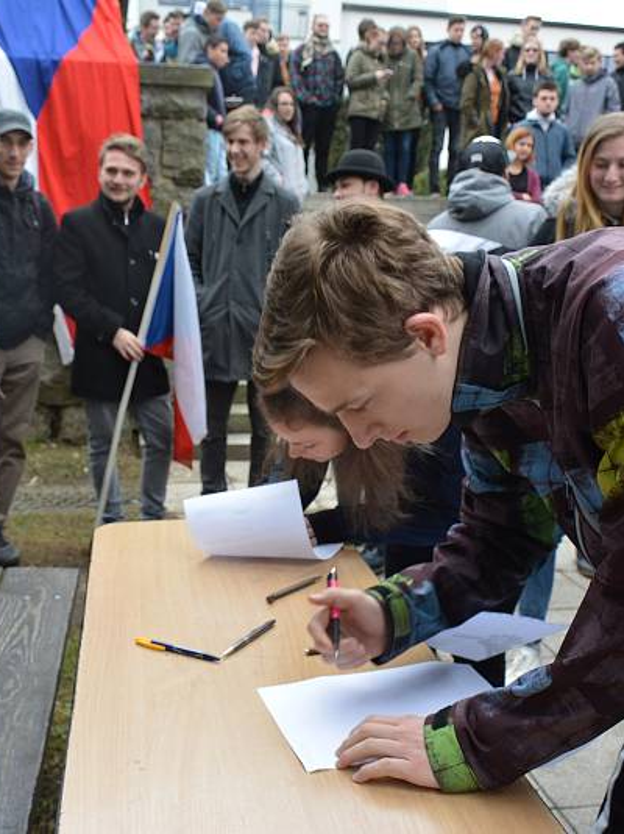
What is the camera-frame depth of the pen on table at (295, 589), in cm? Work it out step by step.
Edges: (265, 601), (317, 576)
Physical size parallel to the image plane ≈ 10.7 cm
Apparent size = √((317 - 265)² + (601 - 576)²) = 58 px
Focal length ≈ 1030 px
Distance = focal length × physical size / apparent size = 1030 × 10.7 / 58 = 190.0 cm
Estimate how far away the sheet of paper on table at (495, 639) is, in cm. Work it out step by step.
Edges: (426, 642), (565, 627)
Physical size parallel to the image plane ≈ 21.5 cm
Apparent size = √((565 - 426)² + (642 - 627)²) = 140 px
Distance = focal length × physical size / apparent size = 1030 × 21.5 / 140 = 158.2 cm
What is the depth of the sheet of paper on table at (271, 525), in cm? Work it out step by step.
Edges: (195, 545), (339, 545)
Physical size parallel to the image plane ≈ 28.8 cm
Apparent size = 339 - 195 = 144 px
Distance = focal length × physical size / apparent size = 1030 × 28.8 / 144 = 206.0 cm
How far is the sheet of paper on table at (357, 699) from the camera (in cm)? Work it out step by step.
Edges: (278, 730), (492, 688)
Physical size parallel to the image plane ≈ 31.1 cm
Apparent size = √((492 - 278)² + (730 - 688)²) = 218 px
Distance = focal length × physical size / apparent size = 1030 × 31.1 / 218 = 146.9 cm
